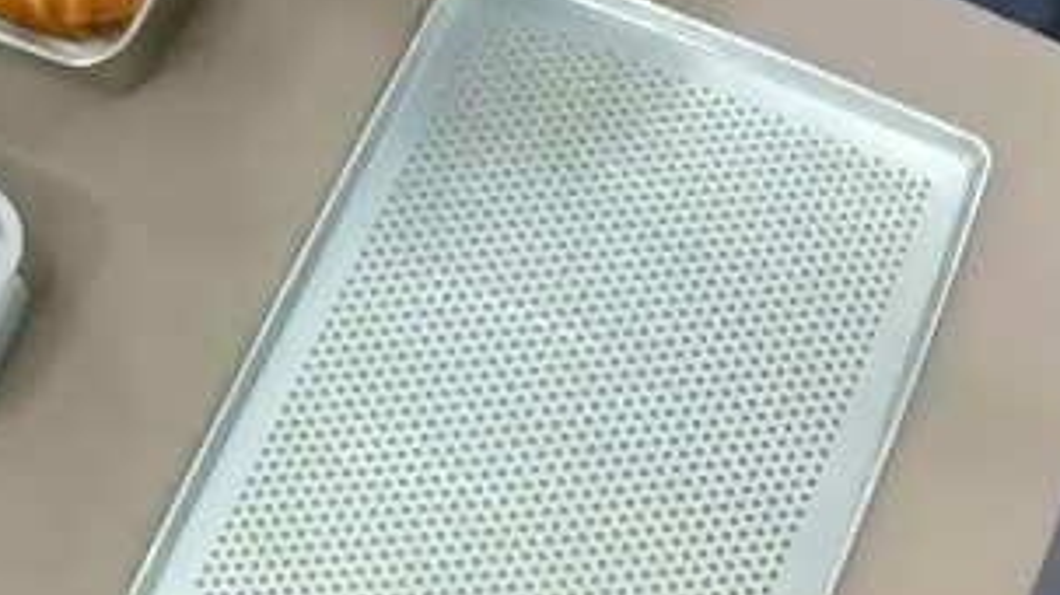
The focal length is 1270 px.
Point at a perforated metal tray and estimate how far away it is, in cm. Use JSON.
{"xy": [516, 516], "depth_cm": 60.5}
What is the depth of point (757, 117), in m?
0.65
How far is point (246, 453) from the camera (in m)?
0.63
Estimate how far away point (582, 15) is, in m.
0.67
